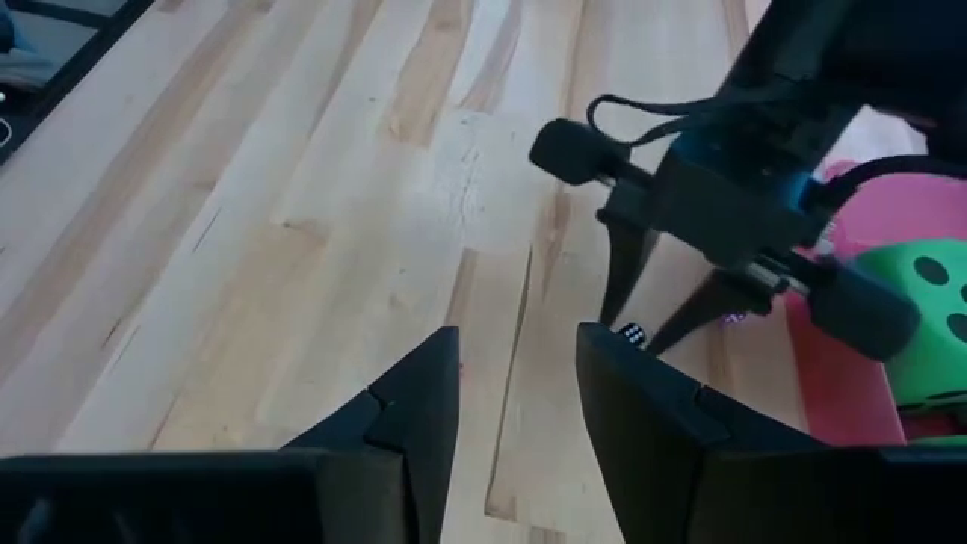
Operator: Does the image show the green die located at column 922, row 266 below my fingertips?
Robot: Nope.
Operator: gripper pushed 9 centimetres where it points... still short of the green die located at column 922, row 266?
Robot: yep
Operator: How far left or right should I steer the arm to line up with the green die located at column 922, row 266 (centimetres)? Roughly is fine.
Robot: Probably 22 centimetres to the right.
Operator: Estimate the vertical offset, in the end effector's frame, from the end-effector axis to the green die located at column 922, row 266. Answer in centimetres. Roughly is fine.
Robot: It's 3 centimetres down in the gripper's frame.
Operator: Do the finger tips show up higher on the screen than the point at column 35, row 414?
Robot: Yep.
